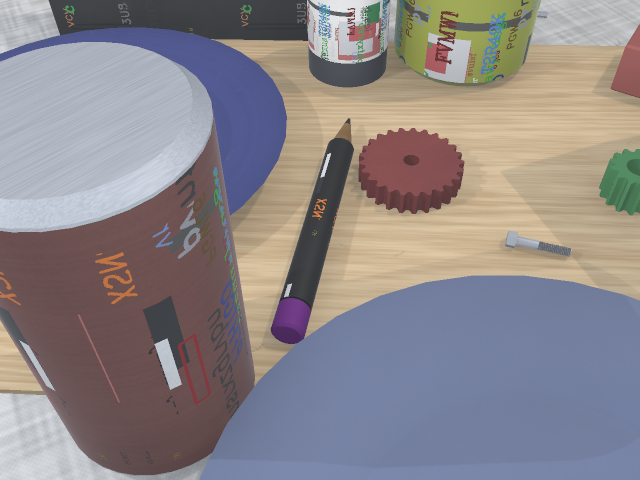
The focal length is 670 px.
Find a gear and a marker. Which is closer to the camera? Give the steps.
Gear: pixel (410, 170), depth ≈ 30.2 cm
Marker: pixel (313, 241), depth ≈ 27.0 cm
Depths: 27.0 < 30.2
Answer: marker
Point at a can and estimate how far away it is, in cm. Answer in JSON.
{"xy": [121, 253], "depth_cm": 14.1}
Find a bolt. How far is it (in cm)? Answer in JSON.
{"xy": [535, 244], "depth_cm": 27.9}
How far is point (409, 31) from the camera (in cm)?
35.4
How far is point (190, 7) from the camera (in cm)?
38.9
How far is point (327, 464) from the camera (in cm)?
21.1
